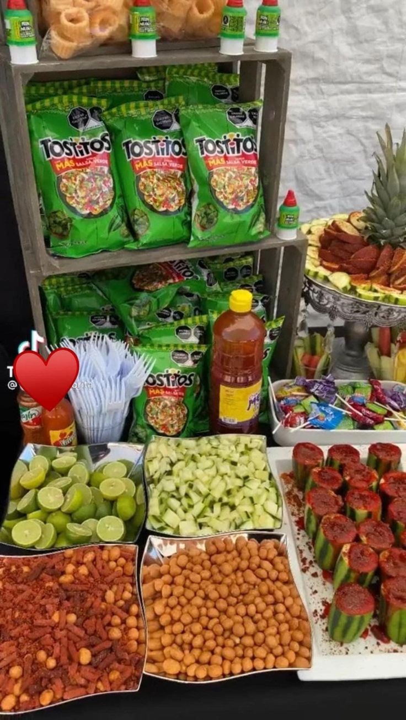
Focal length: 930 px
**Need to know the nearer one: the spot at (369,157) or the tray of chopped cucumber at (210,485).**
The tray of chopped cucumber at (210,485)

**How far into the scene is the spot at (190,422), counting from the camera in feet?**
5.8 ft

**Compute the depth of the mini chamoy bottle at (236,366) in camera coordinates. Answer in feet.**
5.5 ft

